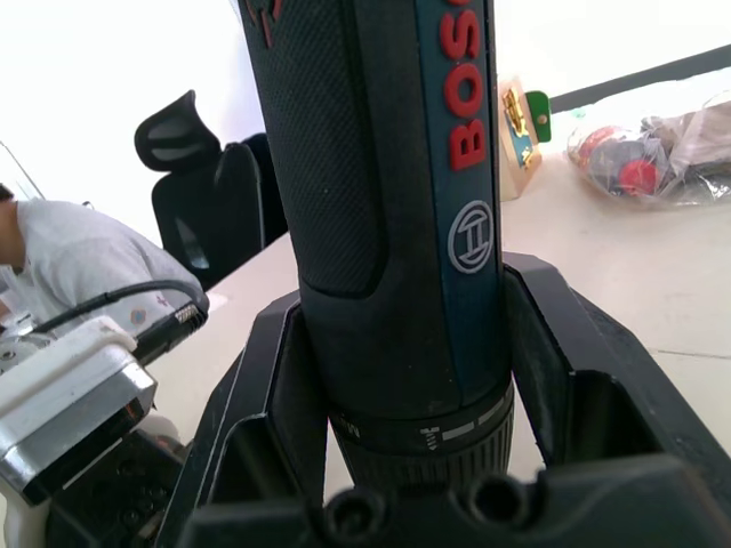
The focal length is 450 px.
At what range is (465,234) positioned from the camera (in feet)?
0.22

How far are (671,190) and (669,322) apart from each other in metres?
0.17

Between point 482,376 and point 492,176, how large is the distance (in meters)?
0.03

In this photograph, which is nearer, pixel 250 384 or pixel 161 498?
pixel 250 384

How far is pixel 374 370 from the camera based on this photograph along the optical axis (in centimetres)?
7.4

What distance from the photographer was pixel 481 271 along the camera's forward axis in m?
0.07

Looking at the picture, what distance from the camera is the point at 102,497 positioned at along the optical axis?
0.12 meters

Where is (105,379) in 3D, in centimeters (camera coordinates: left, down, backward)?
(6.5, 2.7, -11.0)

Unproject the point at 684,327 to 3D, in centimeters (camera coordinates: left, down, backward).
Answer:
(-19.5, 3.5, -27.0)

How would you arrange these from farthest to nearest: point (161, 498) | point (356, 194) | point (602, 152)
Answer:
point (602, 152)
point (161, 498)
point (356, 194)

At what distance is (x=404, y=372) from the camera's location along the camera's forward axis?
0.07 meters

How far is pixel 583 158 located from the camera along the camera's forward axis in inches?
18.46

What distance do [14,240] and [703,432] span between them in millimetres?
1107

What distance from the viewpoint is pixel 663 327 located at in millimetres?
275

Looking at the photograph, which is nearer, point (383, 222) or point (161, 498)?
point (383, 222)

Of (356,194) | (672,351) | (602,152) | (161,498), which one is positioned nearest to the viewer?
(356,194)

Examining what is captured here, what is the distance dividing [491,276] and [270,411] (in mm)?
40

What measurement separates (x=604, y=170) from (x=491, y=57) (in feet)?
1.38

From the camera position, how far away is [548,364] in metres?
0.06

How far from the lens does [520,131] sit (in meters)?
0.54

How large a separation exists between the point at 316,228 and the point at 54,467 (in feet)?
0.33

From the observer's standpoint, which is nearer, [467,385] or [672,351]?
[467,385]

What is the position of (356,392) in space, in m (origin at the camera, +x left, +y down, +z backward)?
(0.002, 0.021, -0.077)
